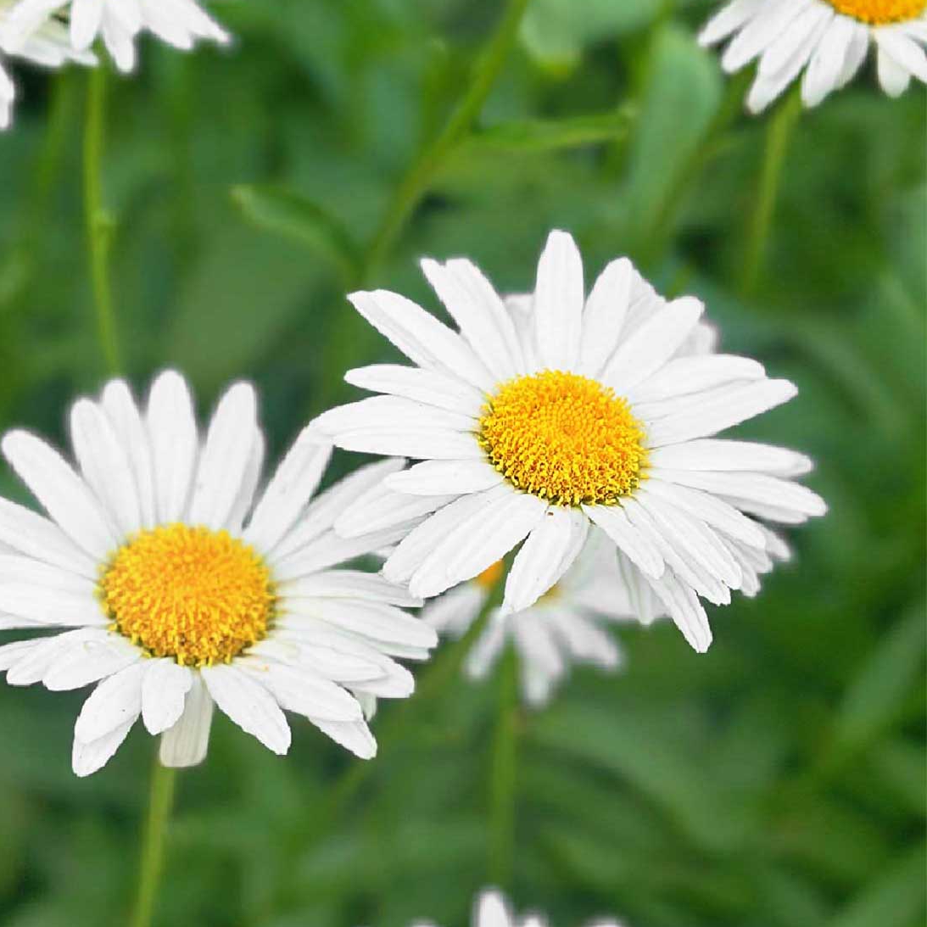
(1) Depth of the yellow pollen disc at column 188, row 594 from the viewer?
Solution: 337 mm
(2) How wide do my fingers need to spread to hold the yellow pollen disc at column 188, row 594?
Solution: 24 mm
(3) what depth is the green leaf at column 671, row 120 at
Solution: 444 mm
